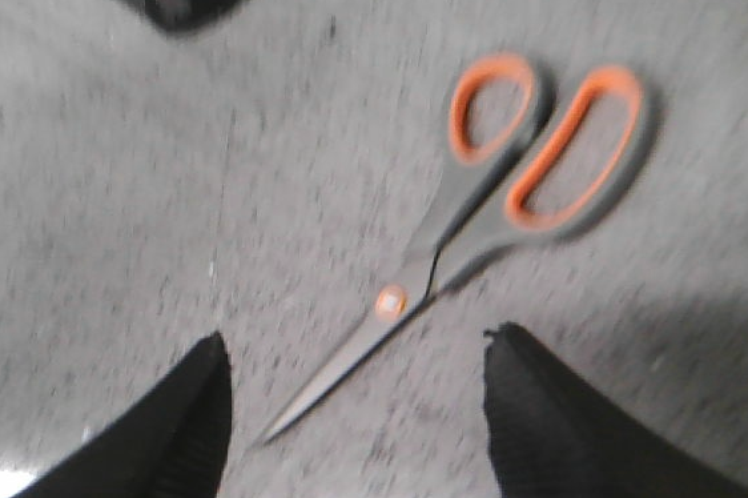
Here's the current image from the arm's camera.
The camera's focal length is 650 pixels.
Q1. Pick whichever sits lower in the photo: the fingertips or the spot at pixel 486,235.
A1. the fingertips

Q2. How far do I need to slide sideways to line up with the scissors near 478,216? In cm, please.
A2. right: 4.2

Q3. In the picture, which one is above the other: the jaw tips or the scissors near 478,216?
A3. the scissors near 478,216

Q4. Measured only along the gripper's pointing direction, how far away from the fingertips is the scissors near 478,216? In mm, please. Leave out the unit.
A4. 115

